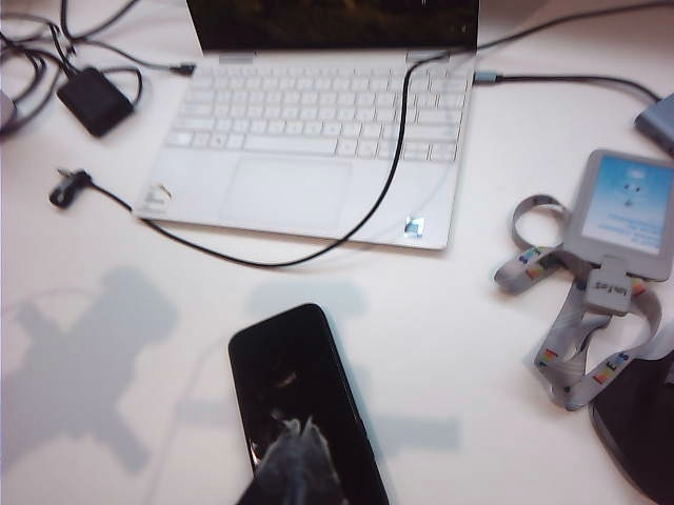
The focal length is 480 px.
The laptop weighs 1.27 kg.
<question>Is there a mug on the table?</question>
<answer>No, there's no mug.</answer>
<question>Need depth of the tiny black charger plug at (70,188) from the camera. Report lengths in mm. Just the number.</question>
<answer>488</answer>
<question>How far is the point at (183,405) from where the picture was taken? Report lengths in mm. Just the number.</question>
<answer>372</answer>
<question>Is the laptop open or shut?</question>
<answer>Open</answer>
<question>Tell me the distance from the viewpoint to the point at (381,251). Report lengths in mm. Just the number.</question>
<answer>392</answer>
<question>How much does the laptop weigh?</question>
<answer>1.27 kg</answer>
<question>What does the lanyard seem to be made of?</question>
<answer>It seems to be made of woven fabric.</answer>
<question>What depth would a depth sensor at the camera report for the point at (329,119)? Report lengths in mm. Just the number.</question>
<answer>456</answer>
